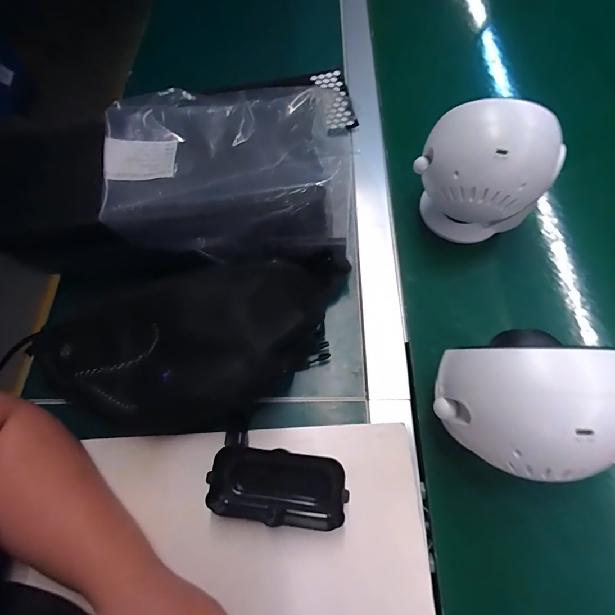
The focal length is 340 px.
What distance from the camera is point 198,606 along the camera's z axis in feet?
0.761

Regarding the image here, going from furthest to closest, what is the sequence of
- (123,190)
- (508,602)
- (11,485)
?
(508,602) > (123,190) > (11,485)

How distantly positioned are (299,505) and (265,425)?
0.240 ft

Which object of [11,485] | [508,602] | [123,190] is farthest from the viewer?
[508,602]

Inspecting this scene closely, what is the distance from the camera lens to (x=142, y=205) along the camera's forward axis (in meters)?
0.290

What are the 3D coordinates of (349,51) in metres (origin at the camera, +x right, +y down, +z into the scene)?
(0.063, -0.385, 0.508)

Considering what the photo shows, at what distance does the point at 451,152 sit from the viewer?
0.299 m

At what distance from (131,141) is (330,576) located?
43.1cm

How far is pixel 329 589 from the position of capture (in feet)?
0.878

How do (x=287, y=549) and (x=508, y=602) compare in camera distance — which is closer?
(x=287, y=549)

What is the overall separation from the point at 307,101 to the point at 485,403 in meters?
0.320

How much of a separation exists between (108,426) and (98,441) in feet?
0.064

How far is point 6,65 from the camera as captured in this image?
129.0 centimetres

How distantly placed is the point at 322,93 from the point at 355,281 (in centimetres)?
19.6

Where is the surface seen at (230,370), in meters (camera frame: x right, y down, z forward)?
(-0.073, 0.060, 0.320)

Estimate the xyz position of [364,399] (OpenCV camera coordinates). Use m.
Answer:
(0.054, 0.088, 0.319)

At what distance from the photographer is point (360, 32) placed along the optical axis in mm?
525

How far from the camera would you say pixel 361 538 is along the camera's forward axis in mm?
281

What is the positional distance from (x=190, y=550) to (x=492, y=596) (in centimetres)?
40.1

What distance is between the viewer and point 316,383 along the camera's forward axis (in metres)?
0.332

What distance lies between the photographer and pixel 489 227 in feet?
1.227

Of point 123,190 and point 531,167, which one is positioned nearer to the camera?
point 531,167

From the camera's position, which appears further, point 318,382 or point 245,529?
point 318,382
